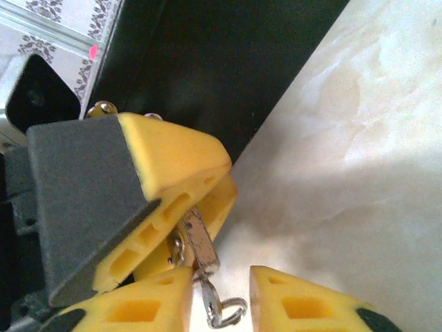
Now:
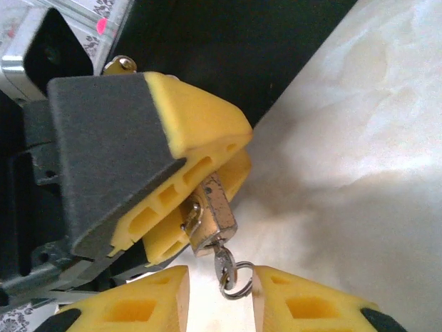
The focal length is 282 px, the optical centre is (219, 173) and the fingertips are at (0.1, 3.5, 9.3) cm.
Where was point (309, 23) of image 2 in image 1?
[287, 50]
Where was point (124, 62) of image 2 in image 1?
[105, 106]
